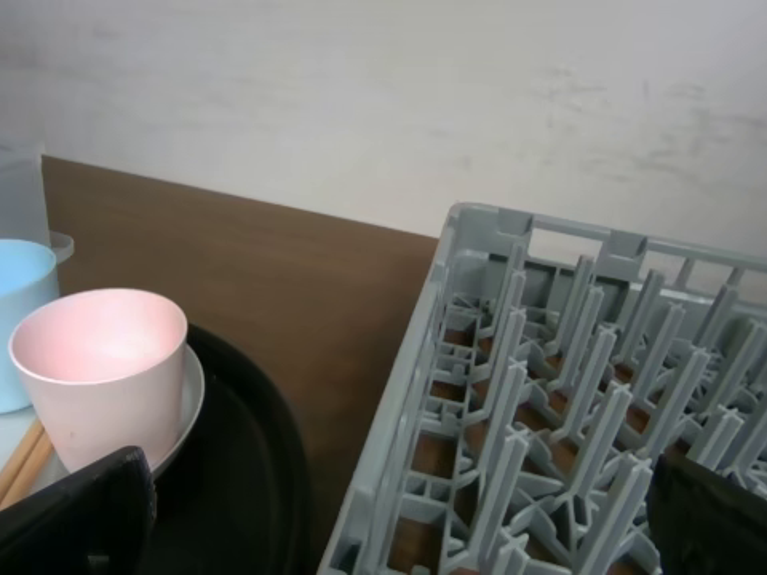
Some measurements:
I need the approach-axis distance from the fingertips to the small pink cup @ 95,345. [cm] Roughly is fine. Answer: ~17 centimetres
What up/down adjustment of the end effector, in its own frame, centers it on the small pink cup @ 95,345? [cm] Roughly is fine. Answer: Down 7 centimetres
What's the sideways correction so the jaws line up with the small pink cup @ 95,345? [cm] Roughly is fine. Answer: Left 16 centimetres
